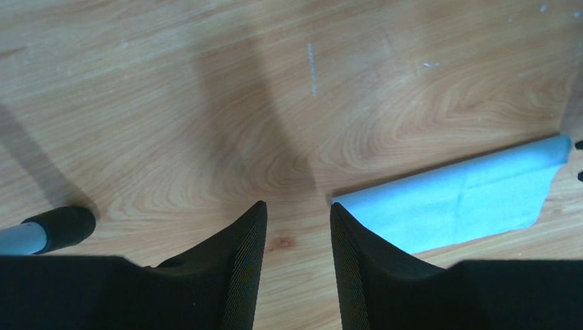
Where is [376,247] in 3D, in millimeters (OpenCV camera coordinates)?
(25, 24, 87)

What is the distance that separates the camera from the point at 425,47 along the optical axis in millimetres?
134

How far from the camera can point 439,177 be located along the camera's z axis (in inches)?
6.68

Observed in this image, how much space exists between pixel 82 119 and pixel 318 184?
116mm

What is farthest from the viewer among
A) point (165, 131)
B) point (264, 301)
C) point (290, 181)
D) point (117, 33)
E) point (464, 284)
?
point (264, 301)

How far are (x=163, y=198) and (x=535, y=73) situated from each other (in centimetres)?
19.9

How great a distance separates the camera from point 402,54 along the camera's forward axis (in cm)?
13.4

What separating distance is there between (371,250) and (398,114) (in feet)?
0.287

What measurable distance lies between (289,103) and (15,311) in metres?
0.121

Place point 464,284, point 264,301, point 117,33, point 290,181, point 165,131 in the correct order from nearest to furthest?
point 464,284, point 117,33, point 165,131, point 290,181, point 264,301

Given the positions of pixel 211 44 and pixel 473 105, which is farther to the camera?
pixel 473 105

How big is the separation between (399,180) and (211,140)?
0.103m

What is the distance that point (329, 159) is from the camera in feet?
0.519

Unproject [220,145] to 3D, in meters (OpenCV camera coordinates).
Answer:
(-0.035, -0.009, 0.147)

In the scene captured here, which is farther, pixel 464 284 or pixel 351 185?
pixel 351 185

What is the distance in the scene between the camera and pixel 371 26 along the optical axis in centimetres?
12.7

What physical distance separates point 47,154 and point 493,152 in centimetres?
22.9

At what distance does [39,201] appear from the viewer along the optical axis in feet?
0.498

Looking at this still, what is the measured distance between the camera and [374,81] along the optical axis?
0.457 ft

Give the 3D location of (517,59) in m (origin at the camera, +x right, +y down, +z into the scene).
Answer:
(0.108, -0.050, 0.141)

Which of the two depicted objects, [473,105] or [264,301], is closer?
[473,105]

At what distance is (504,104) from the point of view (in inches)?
6.02

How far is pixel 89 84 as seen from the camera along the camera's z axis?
0.415ft
